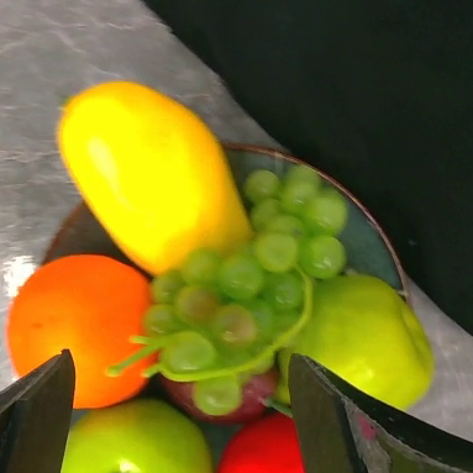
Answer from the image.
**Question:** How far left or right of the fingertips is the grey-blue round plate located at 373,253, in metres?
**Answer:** 0.104m to the right

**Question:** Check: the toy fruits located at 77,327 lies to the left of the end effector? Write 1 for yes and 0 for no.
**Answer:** 1

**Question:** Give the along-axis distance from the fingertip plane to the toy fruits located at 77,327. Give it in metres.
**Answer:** approximately 0.045m

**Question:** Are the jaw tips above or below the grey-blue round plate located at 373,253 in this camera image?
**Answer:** below

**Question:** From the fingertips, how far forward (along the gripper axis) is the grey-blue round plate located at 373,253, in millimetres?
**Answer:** approximately 105mm

